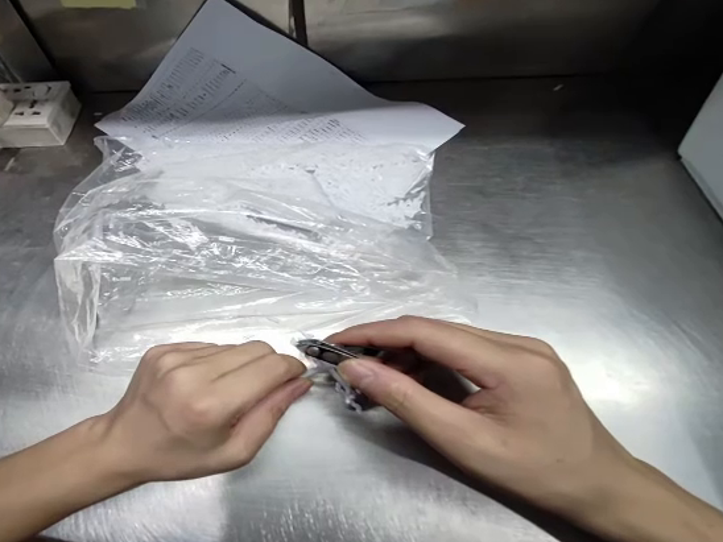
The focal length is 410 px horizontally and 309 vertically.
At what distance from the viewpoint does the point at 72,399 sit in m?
0.249

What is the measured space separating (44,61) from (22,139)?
0.108 metres

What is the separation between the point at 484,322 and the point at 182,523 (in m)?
0.261

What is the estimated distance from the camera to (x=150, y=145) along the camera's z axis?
1.207ft

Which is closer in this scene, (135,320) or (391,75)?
(135,320)

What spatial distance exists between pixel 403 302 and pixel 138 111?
379mm

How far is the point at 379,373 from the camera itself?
22.1cm

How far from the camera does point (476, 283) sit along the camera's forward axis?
1.139 ft

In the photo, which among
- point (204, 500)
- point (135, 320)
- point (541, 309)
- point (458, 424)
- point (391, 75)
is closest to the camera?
point (458, 424)

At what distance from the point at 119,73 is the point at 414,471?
55.4 cm

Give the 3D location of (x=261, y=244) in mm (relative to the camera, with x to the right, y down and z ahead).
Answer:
(-80, -29, 332)

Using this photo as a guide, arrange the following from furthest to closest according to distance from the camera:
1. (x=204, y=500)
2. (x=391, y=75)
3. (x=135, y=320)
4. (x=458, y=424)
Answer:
1. (x=391, y=75)
2. (x=135, y=320)
3. (x=204, y=500)
4. (x=458, y=424)

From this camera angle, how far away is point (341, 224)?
35.5 centimetres

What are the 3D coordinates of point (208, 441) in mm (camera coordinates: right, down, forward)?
(-75, 116, 197)

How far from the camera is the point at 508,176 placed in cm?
40.8

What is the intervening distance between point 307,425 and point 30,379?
0.210 meters

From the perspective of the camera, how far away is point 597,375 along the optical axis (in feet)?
1.080

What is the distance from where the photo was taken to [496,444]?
203mm

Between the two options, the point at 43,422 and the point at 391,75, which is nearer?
the point at 43,422

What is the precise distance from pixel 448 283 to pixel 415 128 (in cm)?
20.6

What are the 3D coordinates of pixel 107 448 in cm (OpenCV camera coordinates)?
(-13.6, 13.4, 19.6)

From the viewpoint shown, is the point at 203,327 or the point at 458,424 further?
the point at 203,327

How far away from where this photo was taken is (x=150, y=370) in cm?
21.1
